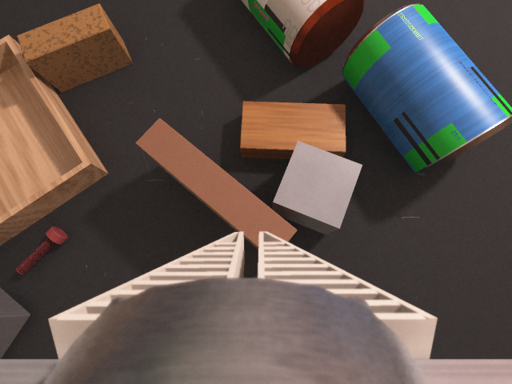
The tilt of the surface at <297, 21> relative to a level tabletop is 50°.
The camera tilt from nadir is 13°.
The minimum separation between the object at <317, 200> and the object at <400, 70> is 4.0 cm.
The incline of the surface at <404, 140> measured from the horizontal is 83°.
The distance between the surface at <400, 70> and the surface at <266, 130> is 10.6 cm.
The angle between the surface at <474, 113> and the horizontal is 10°.
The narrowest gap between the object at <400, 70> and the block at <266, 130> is 1.3 cm.
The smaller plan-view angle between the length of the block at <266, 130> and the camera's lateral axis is 3°.
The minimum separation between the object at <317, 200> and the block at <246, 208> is 0.7 cm.
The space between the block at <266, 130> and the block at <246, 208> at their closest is 2.8 cm.
